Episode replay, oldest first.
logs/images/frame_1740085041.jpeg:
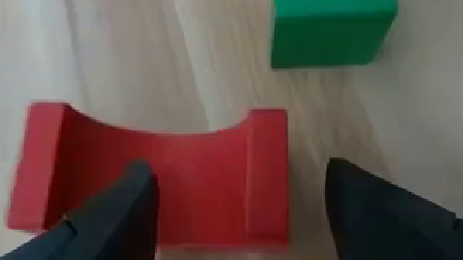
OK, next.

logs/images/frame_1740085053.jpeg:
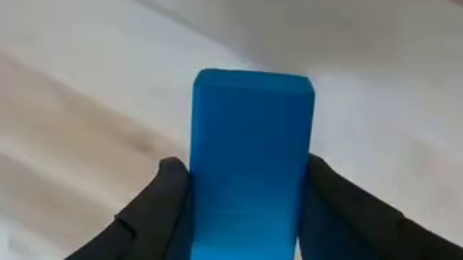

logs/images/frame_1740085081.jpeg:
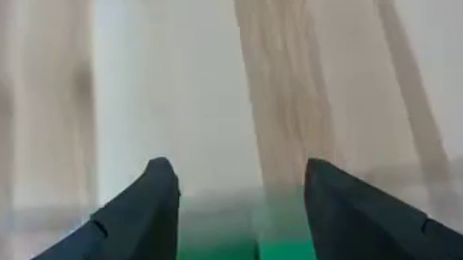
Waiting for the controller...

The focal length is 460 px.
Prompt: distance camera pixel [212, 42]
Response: The estimated depth of pixel [212, 42] from the camera is 27.0 cm.

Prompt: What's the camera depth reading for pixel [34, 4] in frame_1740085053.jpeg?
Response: In camera coordinates, pixel [34, 4] in frame_1740085053.jpeg has a depth of 15.8 cm.

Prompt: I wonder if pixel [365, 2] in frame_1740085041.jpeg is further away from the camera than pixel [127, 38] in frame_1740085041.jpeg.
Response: No.

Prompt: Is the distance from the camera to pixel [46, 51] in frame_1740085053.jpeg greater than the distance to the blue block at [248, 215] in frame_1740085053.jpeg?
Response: Yes.

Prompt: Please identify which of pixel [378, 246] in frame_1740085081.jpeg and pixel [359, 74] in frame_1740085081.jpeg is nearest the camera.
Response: Of the two, pixel [378, 246] in frame_1740085081.jpeg and pixel [359, 74] in frame_1740085081.jpeg, the one nearest the camera is pixel [378, 246] in frame_1740085081.jpeg.

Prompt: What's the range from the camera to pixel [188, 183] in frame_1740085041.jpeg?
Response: As far as I can tell, pixel [188, 183] in frame_1740085041.jpeg is 11.1 cm from the camera.

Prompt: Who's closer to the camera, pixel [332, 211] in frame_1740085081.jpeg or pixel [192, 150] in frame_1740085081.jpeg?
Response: Checking pixel [332, 211] in frame_1740085081.jpeg against pixel [192, 150] in frame_1740085081.jpeg, the one with less depth is pixel [332, 211] in frame_1740085081.jpeg.

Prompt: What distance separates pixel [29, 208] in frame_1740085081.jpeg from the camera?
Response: The depth at pixel [29, 208] in frame_1740085081.jpeg is 22.9 cm.

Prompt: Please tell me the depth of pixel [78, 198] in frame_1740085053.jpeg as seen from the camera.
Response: The camera is separated from pixel [78, 198] in frame_1740085053.jpeg by 19.5 cm.

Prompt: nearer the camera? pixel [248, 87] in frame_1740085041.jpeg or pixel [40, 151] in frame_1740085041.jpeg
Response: Comparing how far pixel [248, 87] in frame_1740085041.jpeg and pixel [40, 151] in frame_1740085041.jpeg are from the camera, the nearer is pixel [40, 151] in frame_1740085041.jpeg.

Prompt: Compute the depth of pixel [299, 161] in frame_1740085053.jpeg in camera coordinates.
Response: In camera coordinates, pixel [299, 161] in frame_1740085053.jpeg has a depth of 9.5 cm.

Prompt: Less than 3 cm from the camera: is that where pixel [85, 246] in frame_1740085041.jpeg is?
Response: No.

